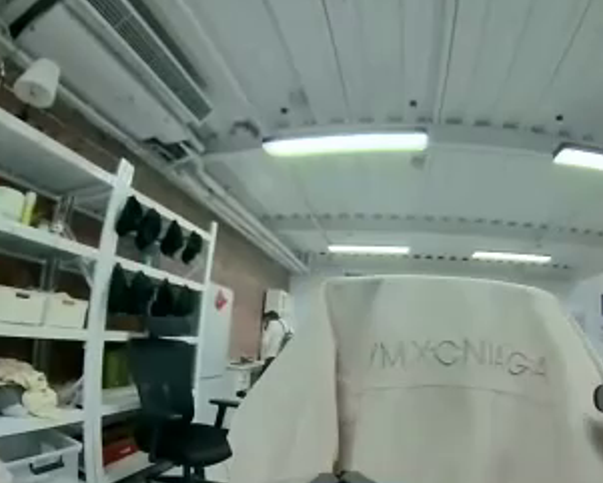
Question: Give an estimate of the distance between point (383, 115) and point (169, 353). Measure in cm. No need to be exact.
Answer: 243

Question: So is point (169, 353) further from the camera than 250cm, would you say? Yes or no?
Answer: No.

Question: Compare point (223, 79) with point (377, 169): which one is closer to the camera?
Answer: point (223, 79)

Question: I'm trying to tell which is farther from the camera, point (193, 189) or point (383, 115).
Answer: point (193, 189)

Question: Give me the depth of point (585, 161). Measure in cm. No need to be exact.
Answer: 174

